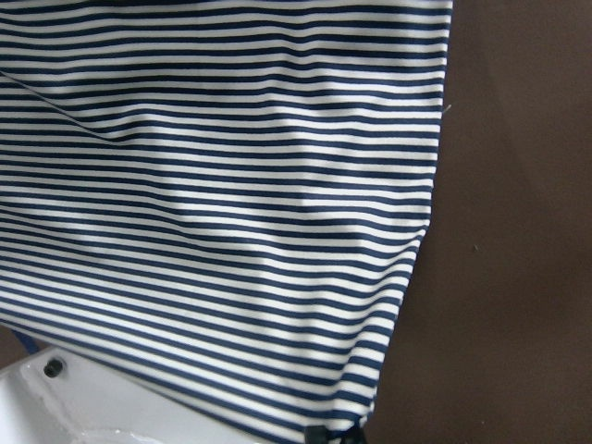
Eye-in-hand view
Camera-to-point (168, 97) range? 9.4 inches
In the actual world, point (471, 231) is how far from point (468, 65)? 3.4 inches
how far away is point (422, 307) from point (499, 97) 4.8 inches
depth of point (573, 178) 8.7 inches
